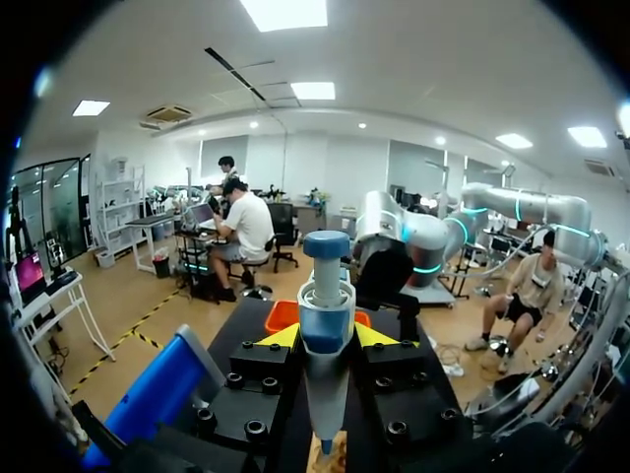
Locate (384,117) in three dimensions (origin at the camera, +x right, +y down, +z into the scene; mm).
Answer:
(1064, -2286, 3109)

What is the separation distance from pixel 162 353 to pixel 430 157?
20.050 feet

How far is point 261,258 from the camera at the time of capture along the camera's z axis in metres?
1.933

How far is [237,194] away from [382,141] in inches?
169.51

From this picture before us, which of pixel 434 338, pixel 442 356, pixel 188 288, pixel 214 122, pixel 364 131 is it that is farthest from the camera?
pixel 364 131

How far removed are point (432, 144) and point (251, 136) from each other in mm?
4721

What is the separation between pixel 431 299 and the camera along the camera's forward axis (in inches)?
83.00

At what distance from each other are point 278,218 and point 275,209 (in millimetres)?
150

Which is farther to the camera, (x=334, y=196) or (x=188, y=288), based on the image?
(x=334, y=196)

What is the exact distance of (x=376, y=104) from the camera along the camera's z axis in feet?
9.216

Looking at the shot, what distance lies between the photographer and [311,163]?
15.910 feet

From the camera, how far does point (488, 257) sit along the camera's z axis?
2287 millimetres

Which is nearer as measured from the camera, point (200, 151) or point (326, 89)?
point (326, 89)

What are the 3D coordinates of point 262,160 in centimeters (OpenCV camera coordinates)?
(-162.6, -225.1, 497.7)

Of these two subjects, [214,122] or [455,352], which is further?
[214,122]

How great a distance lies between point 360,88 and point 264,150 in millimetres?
3375

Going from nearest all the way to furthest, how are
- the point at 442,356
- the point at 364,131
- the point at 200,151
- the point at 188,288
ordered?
the point at 442,356 → the point at 188,288 → the point at 364,131 → the point at 200,151

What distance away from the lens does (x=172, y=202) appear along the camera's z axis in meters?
2.065

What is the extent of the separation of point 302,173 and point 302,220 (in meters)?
1.673

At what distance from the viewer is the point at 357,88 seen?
2284 millimetres

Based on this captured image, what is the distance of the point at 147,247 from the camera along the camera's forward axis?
312.8cm

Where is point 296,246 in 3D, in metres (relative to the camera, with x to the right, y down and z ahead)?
(-0.520, 0.012, 3.905)

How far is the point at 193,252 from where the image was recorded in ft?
7.309
